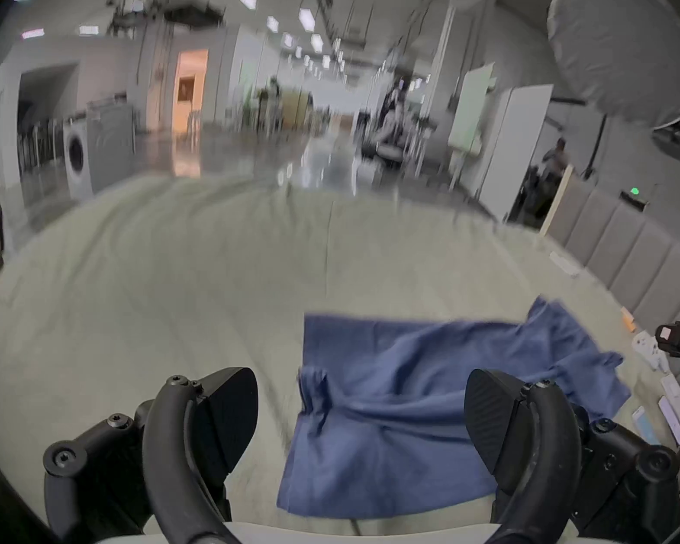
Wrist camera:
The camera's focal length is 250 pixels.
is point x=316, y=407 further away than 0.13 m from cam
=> Yes
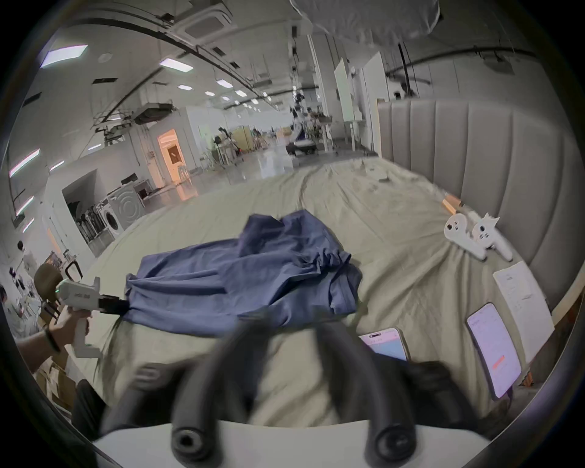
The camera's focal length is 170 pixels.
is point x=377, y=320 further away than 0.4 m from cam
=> No
